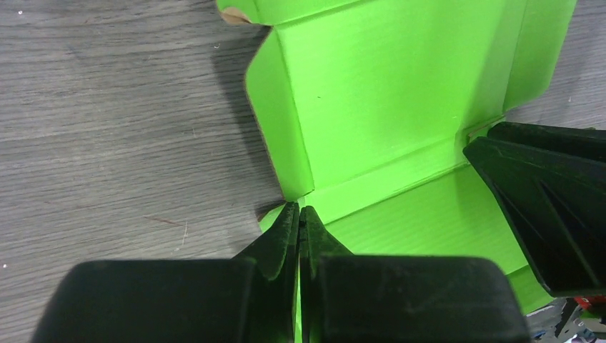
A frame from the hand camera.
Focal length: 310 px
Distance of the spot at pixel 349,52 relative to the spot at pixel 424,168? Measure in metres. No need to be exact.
0.08 metres
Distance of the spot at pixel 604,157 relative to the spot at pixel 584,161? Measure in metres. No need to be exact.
0.02 metres
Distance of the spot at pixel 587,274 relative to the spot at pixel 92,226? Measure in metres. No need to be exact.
0.21 metres
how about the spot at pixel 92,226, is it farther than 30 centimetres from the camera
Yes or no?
no
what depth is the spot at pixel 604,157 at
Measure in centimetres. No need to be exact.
13 centimetres
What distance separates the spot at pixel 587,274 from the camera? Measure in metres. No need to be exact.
0.13 metres
